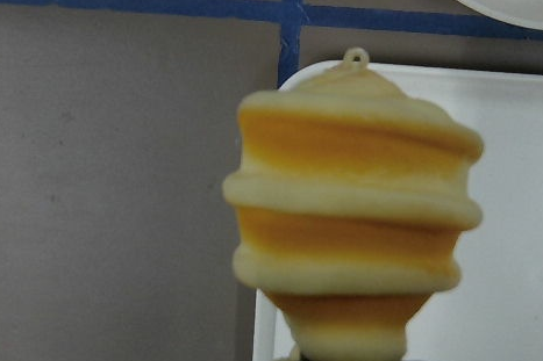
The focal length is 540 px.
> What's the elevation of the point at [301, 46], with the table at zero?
0.0 centimeters
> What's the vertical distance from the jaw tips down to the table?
13.0 centimeters
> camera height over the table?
27.1 centimeters
